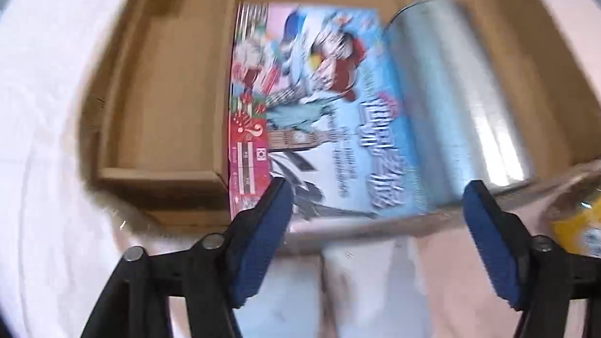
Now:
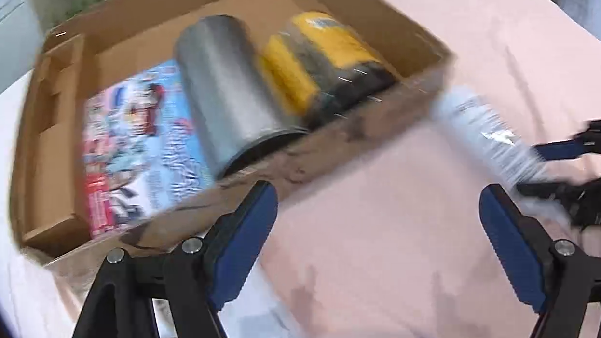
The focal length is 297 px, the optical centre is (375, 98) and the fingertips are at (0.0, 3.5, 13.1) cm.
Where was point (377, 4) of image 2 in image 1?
[570, 57]
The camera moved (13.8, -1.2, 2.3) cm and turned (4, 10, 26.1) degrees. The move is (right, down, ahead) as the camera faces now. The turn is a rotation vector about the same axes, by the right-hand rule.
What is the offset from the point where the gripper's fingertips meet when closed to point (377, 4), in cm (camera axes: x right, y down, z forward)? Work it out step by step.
Match in image 1: (570, 57)
Lens distortion: too large to triangulate
Depth: about 32.9 cm
Right of the camera: about 0.2 cm
Down from the camera: about -10.9 cm
From the fingertips = (right, down, depth) - fingertips = (0.2, -10.9, 32.9) - (0.0, 3.5, 13.1) = (0.2, -14.4, 19.8) cm
Would the fingertips close on that exact spot? no
